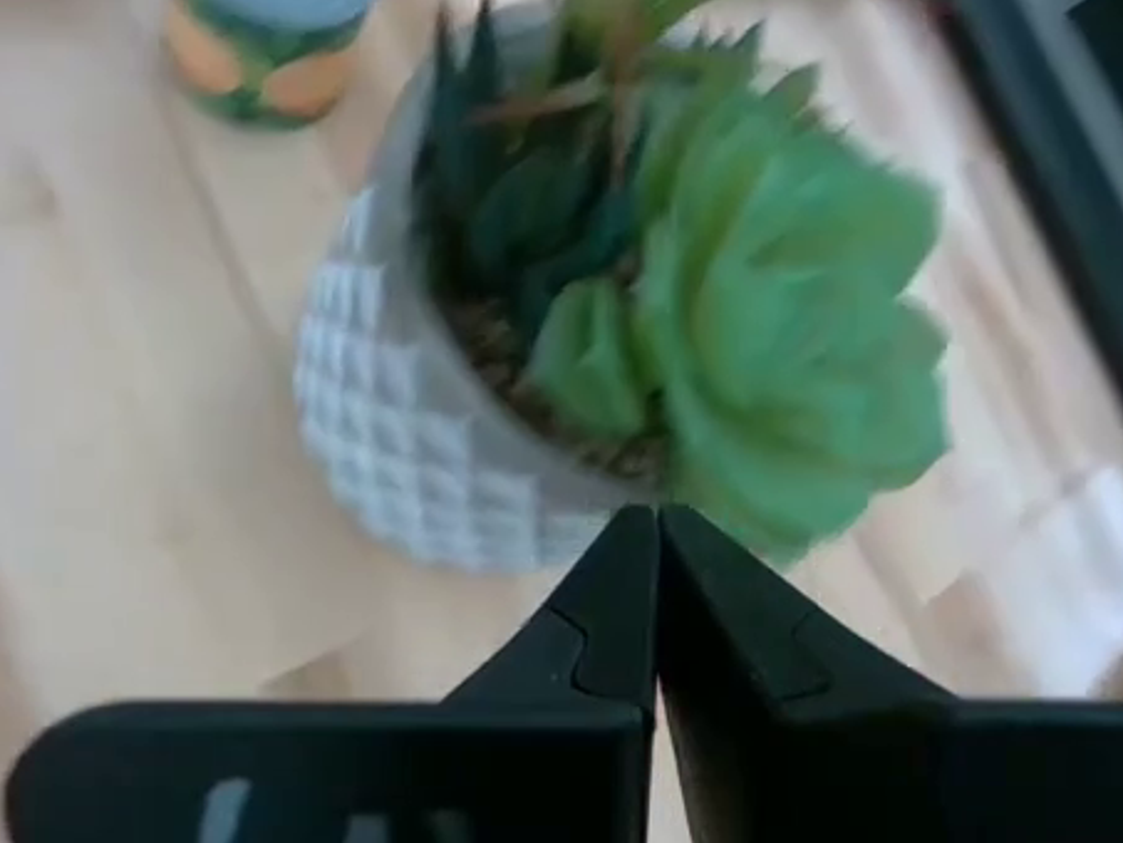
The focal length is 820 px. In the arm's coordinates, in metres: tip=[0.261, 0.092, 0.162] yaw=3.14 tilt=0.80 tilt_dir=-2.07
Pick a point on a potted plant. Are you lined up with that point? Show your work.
Potted plant: pixel (611, 328)
Spot straight below the gripper: (373, 621)
Gap right in the image ≈ 0.003 m
Gap up in the image ≈ 0.040 m
Image right, in the arm's axes = (cos(yaw), sin(yaw)) = (cos(3.14), sin(3.14)) = (-1.000, 0.002)
Image up, in the arm's axes = (-sin(yaw), cos(yaw)) = (-0.002, -1.000)
Move = gap right × image right + gap up × image up = 0.003 × (-1.000, 0.002) + 0.040 × (-0.002, -1.000) = (-0.003, -0.040) m
New position = tip + move = (0.261, 0.092) + (-0.003, -0.040) = (0.258, 0.052) m
Length of the move = √((-0.003)² + (-0.040)²) = 0.040 m
Lined up (within 0.02 m)? 0.040 ≥ 0.02, so no
